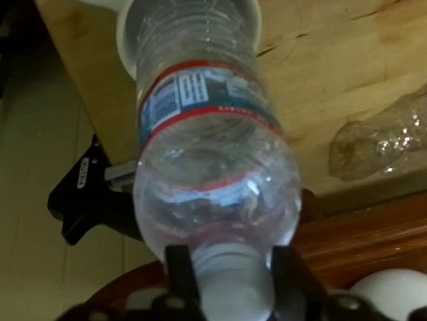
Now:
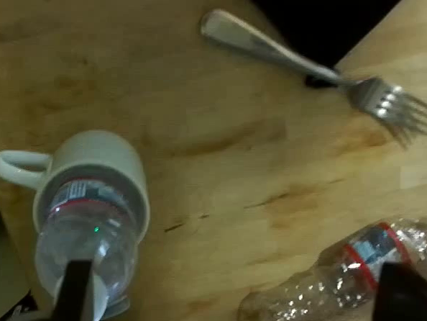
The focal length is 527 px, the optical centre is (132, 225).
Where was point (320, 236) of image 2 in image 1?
out of view
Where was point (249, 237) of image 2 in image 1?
[353, 57]
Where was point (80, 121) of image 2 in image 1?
out of view
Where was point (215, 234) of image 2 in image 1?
[312, 56]
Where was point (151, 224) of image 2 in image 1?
hidden
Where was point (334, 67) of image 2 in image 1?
out of view
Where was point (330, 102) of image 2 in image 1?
out of view
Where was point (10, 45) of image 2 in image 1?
out of view
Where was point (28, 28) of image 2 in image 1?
out of view
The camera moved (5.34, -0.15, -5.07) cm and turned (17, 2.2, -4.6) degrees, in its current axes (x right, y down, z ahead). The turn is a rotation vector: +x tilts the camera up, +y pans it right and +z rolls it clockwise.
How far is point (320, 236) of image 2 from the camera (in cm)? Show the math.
In image 1: out of view, so can't triangulate
Estimated depth ≈ 49.3 cm
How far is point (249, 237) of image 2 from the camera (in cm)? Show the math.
In image 1: (353, 57)
Lens distortion: small
With the camera's turn undone = (353, 57) rotated by (-17, -2.2, 4.6) degrees = (327, 236)
Disparity in x = 327 - 249 = 78 px
Pixels from centre = 327 - 132 = 195 px
Depth = (focal length · move right - pixels from centre · move ahead) / disparity = (527 · 5.34 - 195 · (-5.07)) / 78 = (2814.18 - (-988.65)) / 78 = 3802.83 / 78 = 48.8 cm
